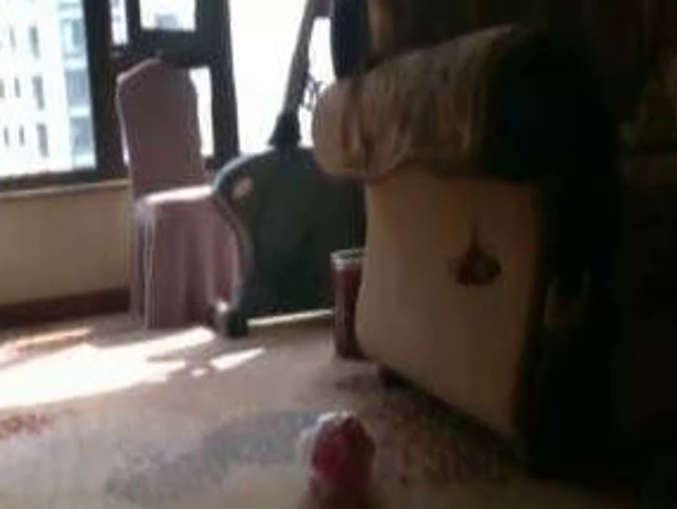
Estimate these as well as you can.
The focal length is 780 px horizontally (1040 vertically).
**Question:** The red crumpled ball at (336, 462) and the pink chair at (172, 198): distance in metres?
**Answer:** 2.04 meters

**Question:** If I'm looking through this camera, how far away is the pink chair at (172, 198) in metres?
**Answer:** 3.34 meters

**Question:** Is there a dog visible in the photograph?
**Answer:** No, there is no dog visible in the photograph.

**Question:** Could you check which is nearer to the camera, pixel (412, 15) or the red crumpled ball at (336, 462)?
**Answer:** the red crumpled ball at (336, 462)

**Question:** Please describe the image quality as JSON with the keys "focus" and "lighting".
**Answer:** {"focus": "blurry", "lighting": "bright at the windows, with deep shadow on the right side"}

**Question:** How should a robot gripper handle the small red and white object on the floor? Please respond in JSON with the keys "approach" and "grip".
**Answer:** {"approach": "from above, slowly", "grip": "gentle, as the material of the object is unclear"}

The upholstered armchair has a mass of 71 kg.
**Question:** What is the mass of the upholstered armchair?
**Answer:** The upholstered armchair has a mass of 71 kg.

